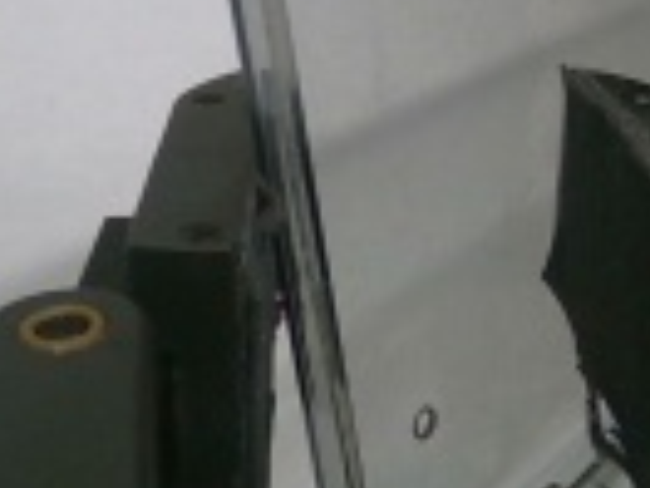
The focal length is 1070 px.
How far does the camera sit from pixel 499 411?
0.12m

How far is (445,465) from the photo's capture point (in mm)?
117

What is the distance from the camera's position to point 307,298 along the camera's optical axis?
95 mm

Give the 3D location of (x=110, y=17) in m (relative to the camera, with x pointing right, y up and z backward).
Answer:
(-0.039, 0.041, -0.191)

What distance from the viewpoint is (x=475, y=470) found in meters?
0.12

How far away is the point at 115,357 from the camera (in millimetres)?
69

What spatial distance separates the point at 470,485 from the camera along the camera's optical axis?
120 mm

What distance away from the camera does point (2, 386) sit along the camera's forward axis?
66 mm

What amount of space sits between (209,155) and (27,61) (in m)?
0.10

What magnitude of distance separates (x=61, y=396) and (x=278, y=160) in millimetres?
32

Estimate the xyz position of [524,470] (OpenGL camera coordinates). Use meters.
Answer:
(0.023, -0.026, -0.128)

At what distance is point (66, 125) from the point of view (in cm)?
17.4

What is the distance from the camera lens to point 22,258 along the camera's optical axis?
0.16 m

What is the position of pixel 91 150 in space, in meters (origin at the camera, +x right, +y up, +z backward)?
(-0.038, 0.015, -0.173)

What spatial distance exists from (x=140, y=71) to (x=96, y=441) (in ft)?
0.44
